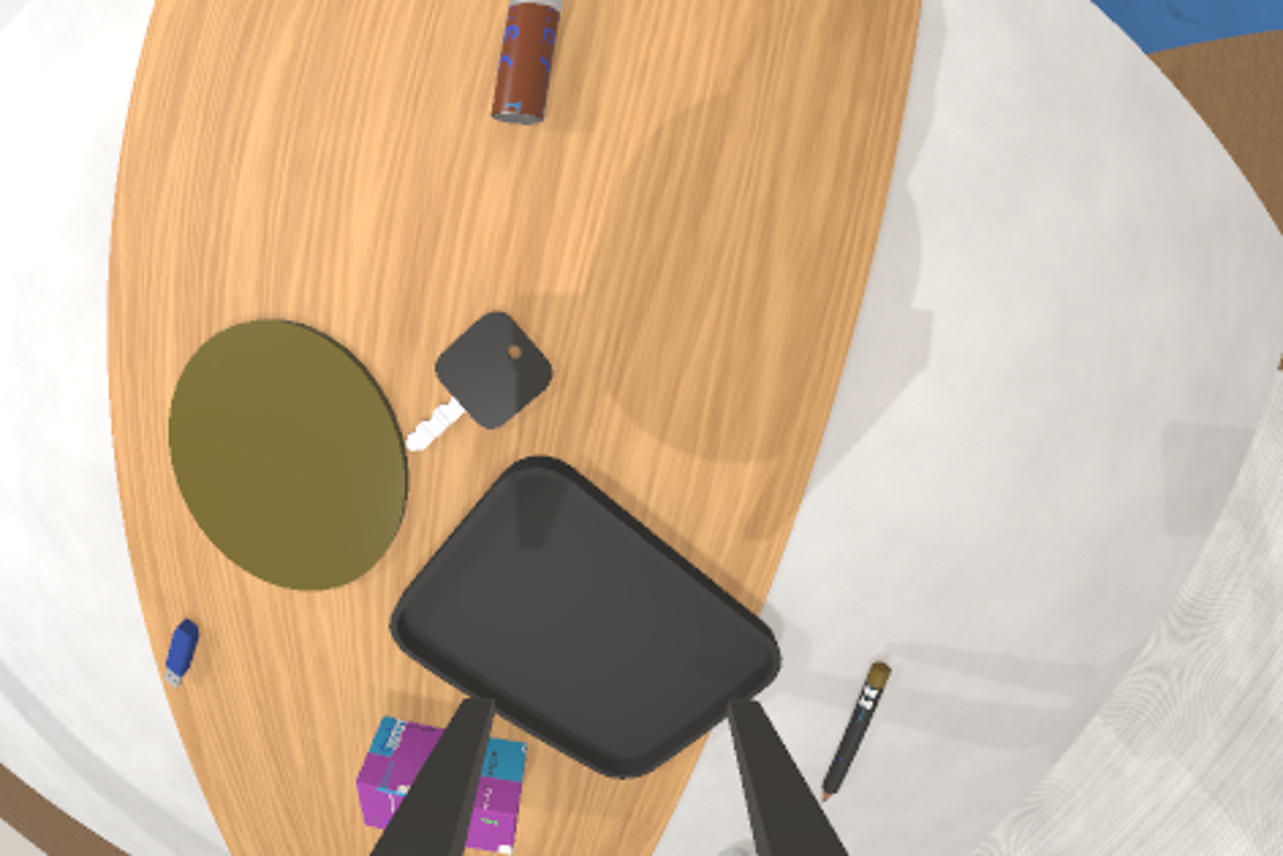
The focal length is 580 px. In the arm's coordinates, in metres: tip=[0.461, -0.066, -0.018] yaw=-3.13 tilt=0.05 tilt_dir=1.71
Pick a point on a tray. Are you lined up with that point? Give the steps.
Tray: pixel (583, 623)
Going straight down, the gripper lands at: (610, 603)
Error right in the image ~ -0.009 m
Error up in the image ~ -0.008 m
Image right, in the arm's axes = (cos(yaw), sin(yaw)) = (cos(-3.13), sin(-3.13)) = (-1.000, -0.012)
Image up, in the arm's axes = (-sin(yaw), cos(yaw)) = (0.012, -1.000)
Move = error right * image right + error up * image up = -0.009 * (-1.000, -0.012) + (-0.008) * (0.012, -1.000) = (0.009, 0.008) m
New position = tip + move = (0.461, -0.066) + (0.009, 0.008) = (0.470, -0.058) m
Distance to move = sqrt(0.009**2 + 0.008**2) = 0.012 m
Lined up (within 0.02 m)? 0.012 < 0.02, so yes
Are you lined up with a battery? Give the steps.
Battery: pixel (528, 39)
Going straight down, the gripper lands at: (610, 603)
Error right in the image ~ -0.021 m
Error up in the image ~ 0.170 m
Image right, in the arm's axes = (cos(yaw), sin(yaw)) = (cos(-3.13), sin(-3.13)) = (-1.000, -0.012)
Image up, in the arm's axes = (-sin(yaw), cos(yaw)) = (0.012, -1.000)
Move = error right * image right + error up * image up = -0.021 * (-1.000, -0.012) + 0.170 * (0.012, -1.000) = (0.023, -0.170) m
New position = tip + move = (0.461, -0.066) + (0.023, -0.170) = (0.484, -0.236) m
Distance to move = sqrt(0.023**2 + (-0.170)**2) = 0.172 m
Lined up (within 0.02 m)? 0.172 >= 0.02, so no
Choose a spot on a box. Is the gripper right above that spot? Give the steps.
Box: pixel (406, 756)
Going straight down, the gripper lands at: (610, 603)
Error right in the image ~ -0.079 m
Error up in the image ~ -0.065 m
Image right, in the arm's axes = (cos(yaw), sin(yaw)) = (cos(-3.13), sin(-3.13)) = (-1.000, -0.012)
Image up, in the arm's axes = (-sin(yaw), cos(yaw)) = (0.012, -1.000)
Move = error right * image right + error up * image up = -0.079 * (-1.000, -0.012) + (-0.065) * (0.012, -1.000) = (0.078, 0.066) m
New position = tip + move = (0.461, -0.066) + (0.078, 0.066) = (0.539, 0.000) m
Distance to move = sqrt(0.078**2 + 0.066**2) = 0.102 m
Lined up (within 0.02 m)? 0.102 >= 0.02, so no
